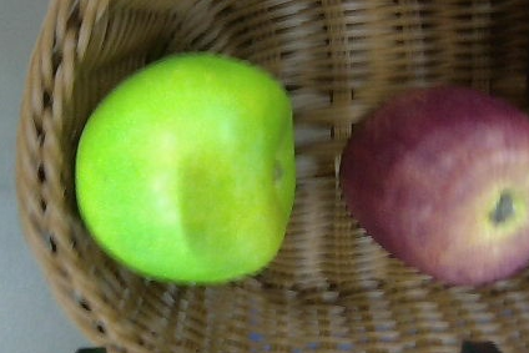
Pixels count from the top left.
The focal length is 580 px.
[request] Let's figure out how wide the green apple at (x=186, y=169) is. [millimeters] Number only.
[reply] 79
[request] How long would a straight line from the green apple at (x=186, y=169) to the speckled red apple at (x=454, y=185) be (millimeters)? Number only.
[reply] 95
